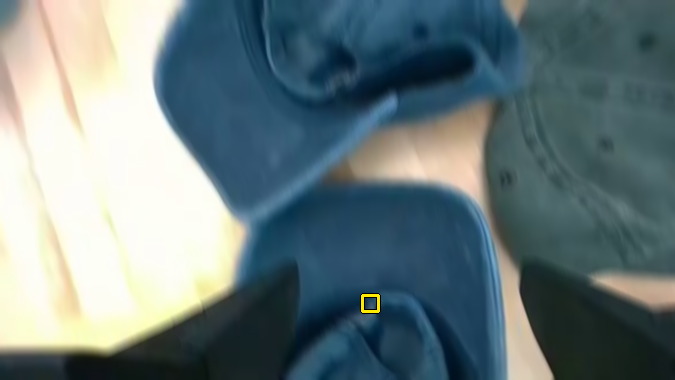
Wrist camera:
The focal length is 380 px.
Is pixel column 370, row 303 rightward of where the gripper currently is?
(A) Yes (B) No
(B) No
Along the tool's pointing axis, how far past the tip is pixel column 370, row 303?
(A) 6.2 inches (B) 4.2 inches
(B) 4.2 inches
